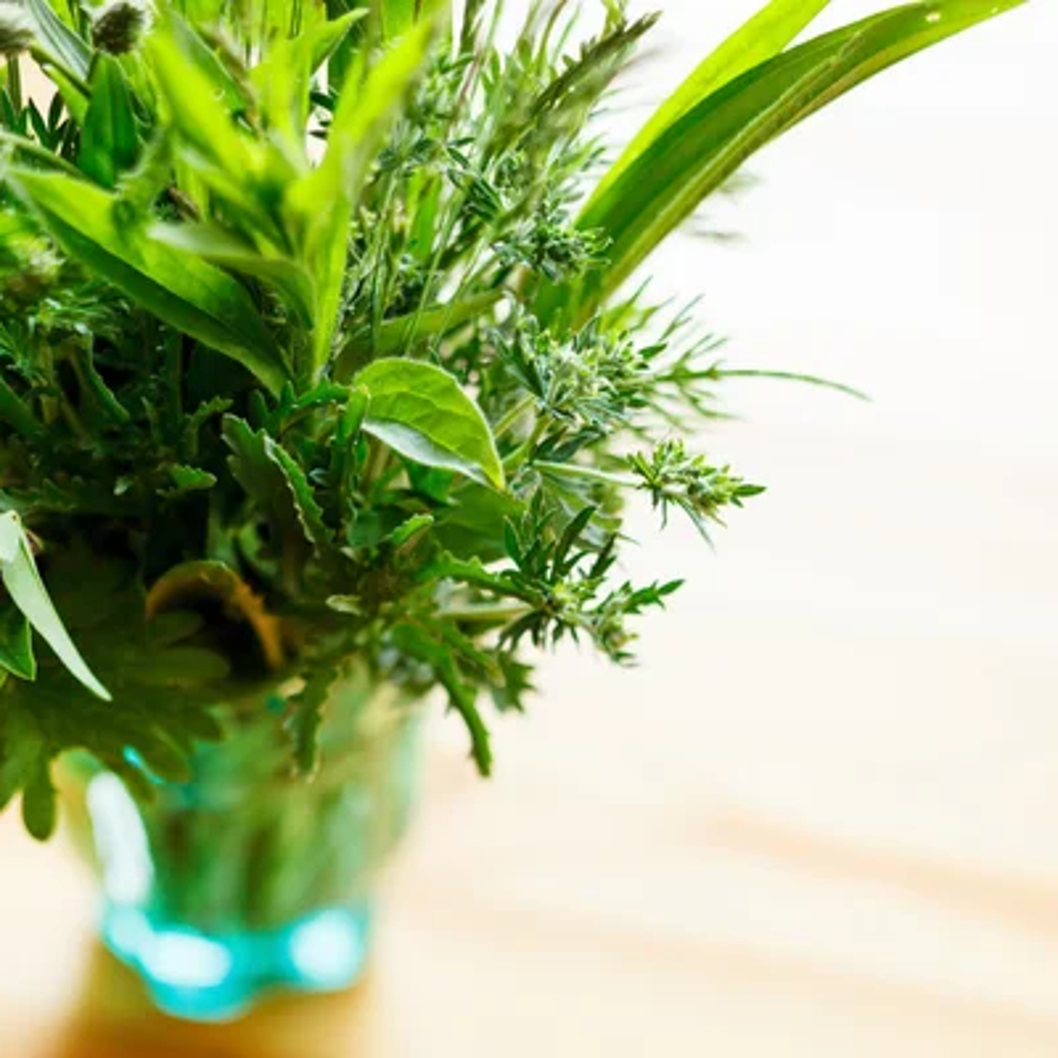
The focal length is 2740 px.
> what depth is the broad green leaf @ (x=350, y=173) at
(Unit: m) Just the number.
0.59
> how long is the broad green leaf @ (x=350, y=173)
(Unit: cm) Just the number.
8
